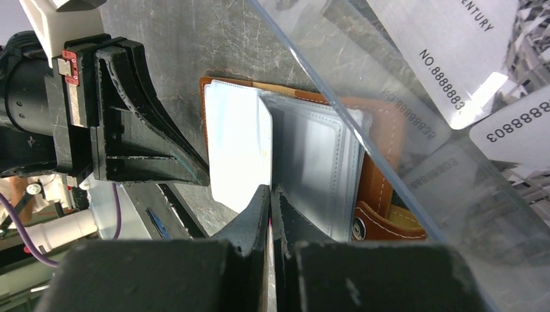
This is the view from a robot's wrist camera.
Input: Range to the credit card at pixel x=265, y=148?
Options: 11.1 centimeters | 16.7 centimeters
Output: 16.7 centimeters
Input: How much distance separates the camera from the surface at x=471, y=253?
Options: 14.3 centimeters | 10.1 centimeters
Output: 10.1 centimeters
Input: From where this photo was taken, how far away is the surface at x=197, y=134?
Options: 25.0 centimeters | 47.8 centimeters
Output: 25.0 centimeters
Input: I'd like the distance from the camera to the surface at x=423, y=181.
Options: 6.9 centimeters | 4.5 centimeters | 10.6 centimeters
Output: 10.6 centimeters
